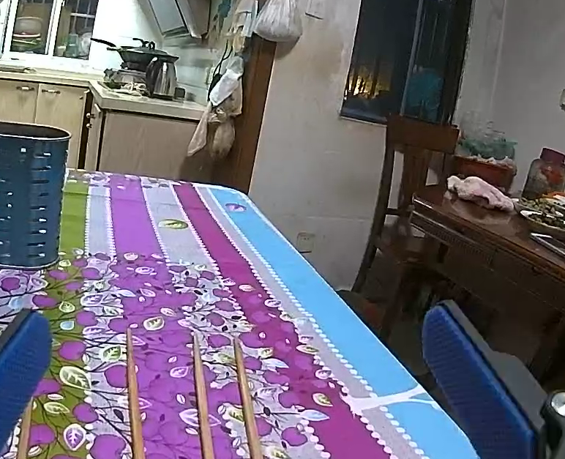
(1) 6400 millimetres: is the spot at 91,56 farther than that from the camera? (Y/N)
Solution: N
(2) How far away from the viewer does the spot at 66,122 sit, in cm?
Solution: ~286.8 centimetres
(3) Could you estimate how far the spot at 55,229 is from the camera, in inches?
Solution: ~17.1 inches
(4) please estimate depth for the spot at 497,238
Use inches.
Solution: ~37.8 inches
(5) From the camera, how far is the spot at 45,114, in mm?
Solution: ~2788 millimetres
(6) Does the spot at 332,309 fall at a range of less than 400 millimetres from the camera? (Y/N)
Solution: N
